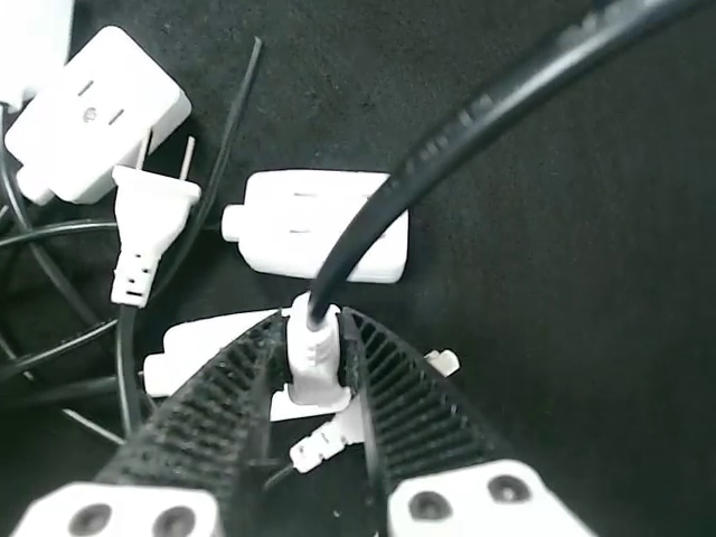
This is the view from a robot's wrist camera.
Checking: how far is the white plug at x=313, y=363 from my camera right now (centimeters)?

It's roughly 11.9 cm from the lens.

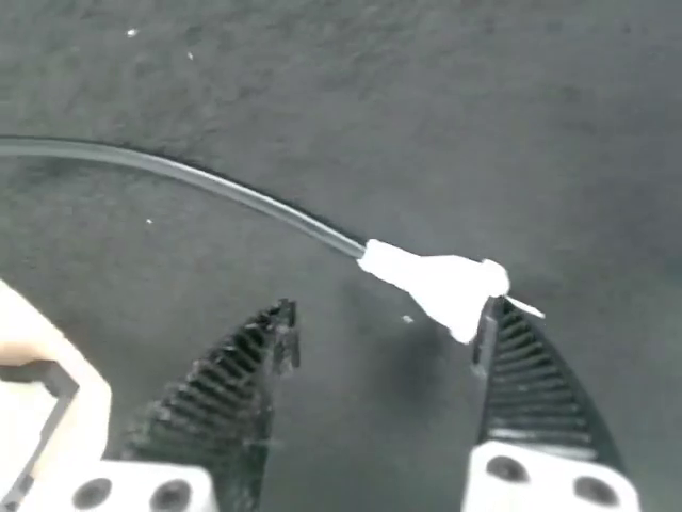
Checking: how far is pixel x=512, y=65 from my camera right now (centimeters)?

It's roughly 12.9 cm from the lens.

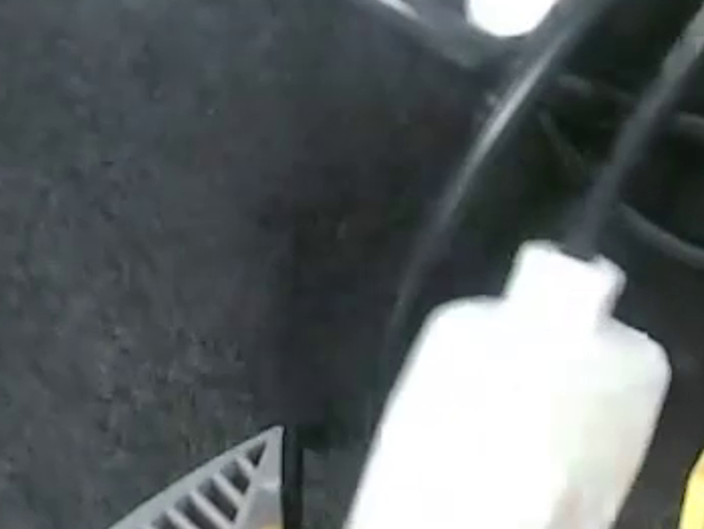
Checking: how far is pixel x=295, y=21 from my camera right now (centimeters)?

It's roughly 11.1 cm from the lens.

